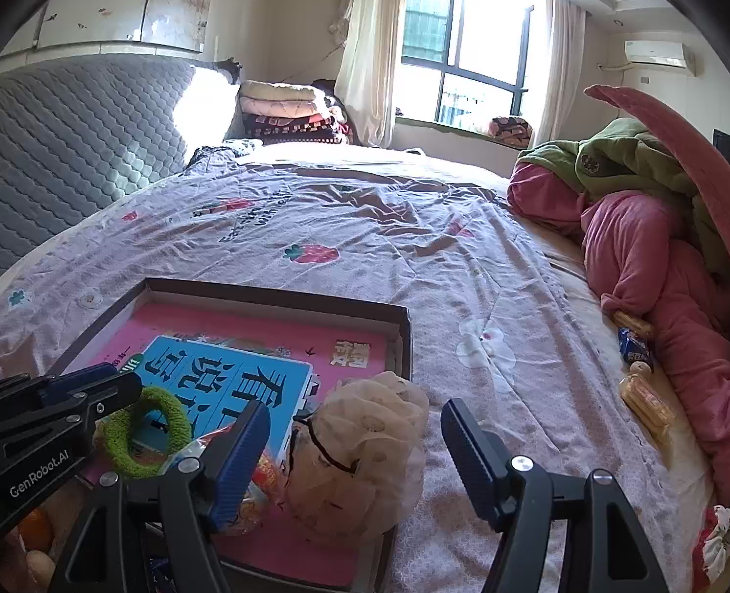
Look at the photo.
Looking at this photo, what's the depth of the spot at pixel <525, 165>? Give it in centimeters.
Roughly 79.0 centimetres.
Looking at this photo, what's the depth of the spot at pixel <190, 226>? Give it in centimeters.
Roughly 45.8 centimetres.
Looking at this photo, what's the depth of the spot at pixel <248, 131>? Give it in centimeters.
Roughly 158.7 centimetres.
Looking at this photo, what's the depth of the spot at pixel <150, 137>? Give it in centimeters.
Roughly 79.5 centimetres.
Looking at this photo, what's the depth of the spot at pixel <575, 266>? Give it in centimeters.
Roughly 52.3 centimetres.
Looking at this photo, what's the depth of the spot at pixel <606, 336>? Give it in centimeters.
Roughly 33.0 centimetres.
Estimate depth: the spot at pixel <541, 354>. Give it in centimeters.
Roughly 27.8 centimetres.
